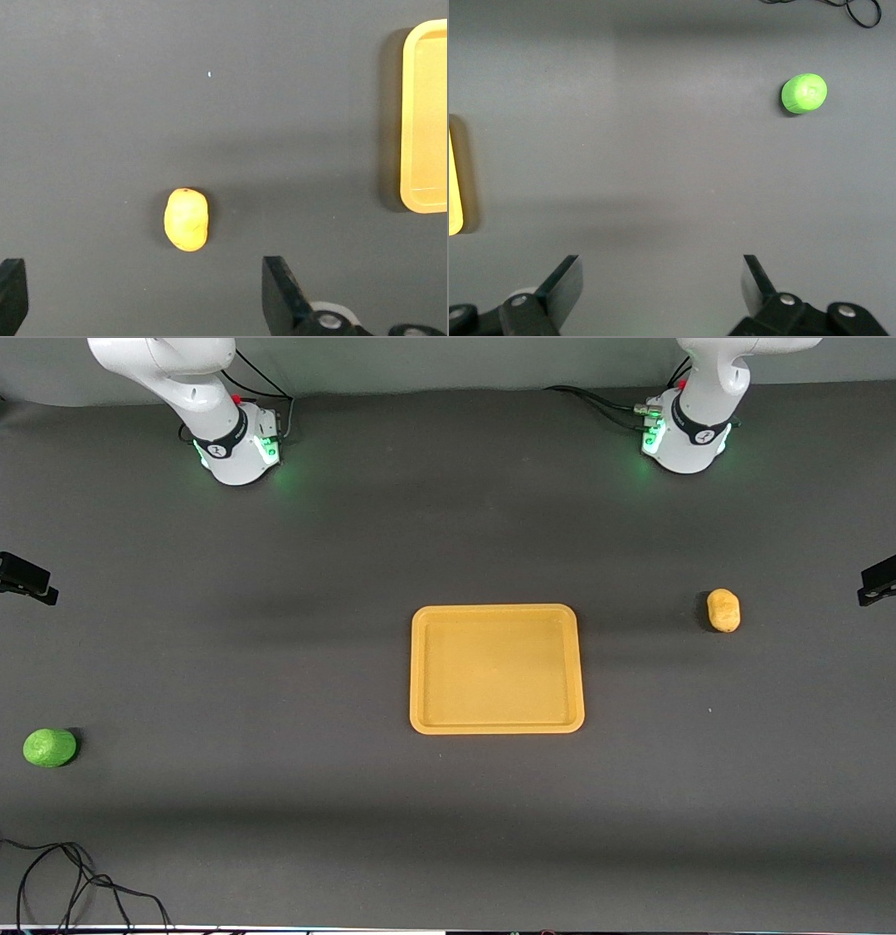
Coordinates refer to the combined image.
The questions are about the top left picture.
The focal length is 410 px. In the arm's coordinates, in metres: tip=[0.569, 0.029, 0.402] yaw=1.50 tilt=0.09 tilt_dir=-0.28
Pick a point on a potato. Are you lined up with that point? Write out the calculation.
Potato: pixel (188, 218)
Going straight down, the gripper lands at: (169, 124)
Gap right in the image ≈ 0.025 m
Gap up in the image ≈ -0.121 m
Image right, in the arm's axes = (cos(yaw), sin(yaw)) = (cos(1.50), sin(1.50)) = (0.071, 0.997)
Image up, in the arm's axes = (-sin(yaw), cos(yaw)) = (-0.997, 0.071)
Move = gap right × image right + gap up × image up = 0.025 × (0.071, 0.997) + (-0.121) × (-0.997, 0.071) = (0.122, 0.016) m
Target = tip + move = (0.569, 0.029) + (0.122, 0.016) = (0.691, 0.045) m
Length of the move = √(0.122² + 0.016²) = 0.123 m
Lined up (within 0.02 m)? 0.123 ≥ 0.02, so no
